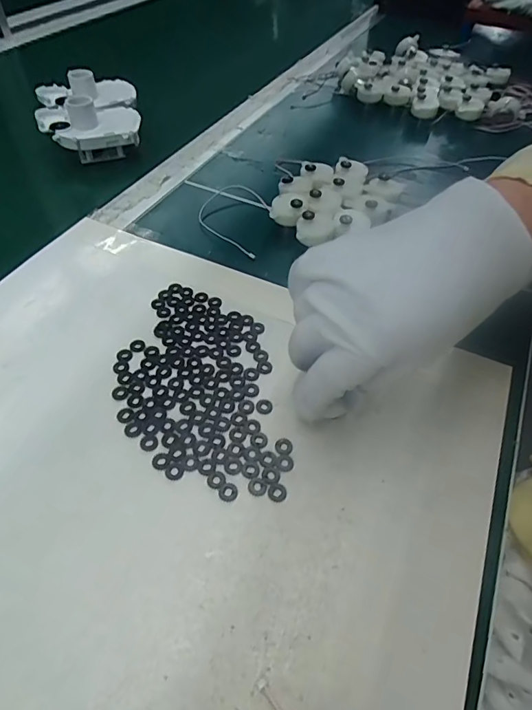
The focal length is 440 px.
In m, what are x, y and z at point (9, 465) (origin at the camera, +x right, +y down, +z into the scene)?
(-0.150, 0.064, 0.256)

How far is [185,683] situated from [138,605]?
0.041m

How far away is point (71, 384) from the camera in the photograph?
0.291 metres

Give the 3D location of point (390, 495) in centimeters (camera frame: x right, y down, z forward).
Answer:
(7.2, 8.1, 25.2)

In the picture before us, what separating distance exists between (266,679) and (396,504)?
109 millimetres

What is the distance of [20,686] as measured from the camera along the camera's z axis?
193 millimetres

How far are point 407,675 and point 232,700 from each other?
0.260 feet

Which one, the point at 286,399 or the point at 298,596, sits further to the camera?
the point at 286,399

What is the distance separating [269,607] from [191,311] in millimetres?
207

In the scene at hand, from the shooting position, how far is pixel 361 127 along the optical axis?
21.38 inches

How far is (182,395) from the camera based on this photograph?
0.289m

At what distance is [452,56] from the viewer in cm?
62.5

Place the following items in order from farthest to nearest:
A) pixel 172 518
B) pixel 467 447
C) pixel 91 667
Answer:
pixel 467 447, pixel 172 518, pixel 91 667

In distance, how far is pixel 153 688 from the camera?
0.193 metres

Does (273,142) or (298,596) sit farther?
(273,142)

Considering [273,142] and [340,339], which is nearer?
[340,339]

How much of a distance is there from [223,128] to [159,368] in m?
0.344

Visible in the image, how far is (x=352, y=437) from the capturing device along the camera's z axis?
0.273 metres

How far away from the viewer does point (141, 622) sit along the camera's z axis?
21.0 cm

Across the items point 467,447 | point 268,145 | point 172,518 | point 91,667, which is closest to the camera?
point 91,667

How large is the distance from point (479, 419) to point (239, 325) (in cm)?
17.8

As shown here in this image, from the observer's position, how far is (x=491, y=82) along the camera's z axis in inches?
23.67

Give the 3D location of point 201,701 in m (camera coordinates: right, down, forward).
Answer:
(-0.028, 0.151, 0.191)
